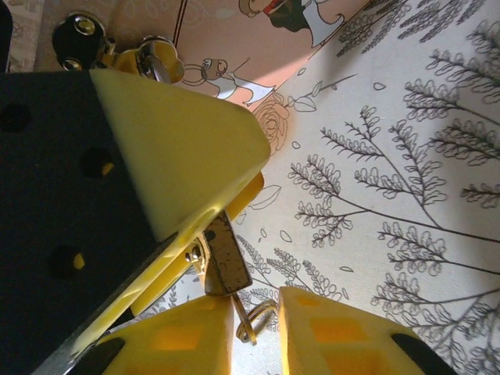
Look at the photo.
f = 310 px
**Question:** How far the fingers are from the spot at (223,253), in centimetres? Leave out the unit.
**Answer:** 2.8

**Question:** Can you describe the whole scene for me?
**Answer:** This is a close-up view of yellow gripper jaws around a small metal object, with a big black and yellow part filling the left side. Underneath is a pale surface printed with dark outlines of leafy branches. At the top there is a pinkish-orange illustrated item, with some shiny metal pieces near the upper left.

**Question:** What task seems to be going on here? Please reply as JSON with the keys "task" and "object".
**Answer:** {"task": "gripping or handling a small metal object", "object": "small brownish piece with a curved gold-coloured metal part"}

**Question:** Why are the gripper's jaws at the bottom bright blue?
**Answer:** They're yellow, not blue.

